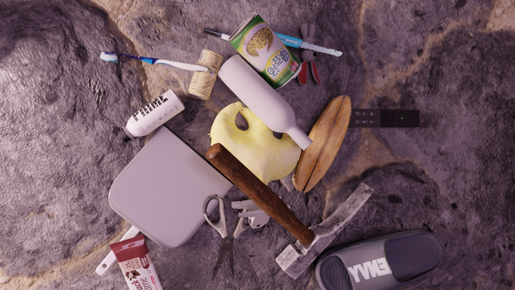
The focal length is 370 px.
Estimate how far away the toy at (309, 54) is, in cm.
67.7
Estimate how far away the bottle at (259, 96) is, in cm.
62.7
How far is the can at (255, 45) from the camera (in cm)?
63.3
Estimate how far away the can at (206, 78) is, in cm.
63.8
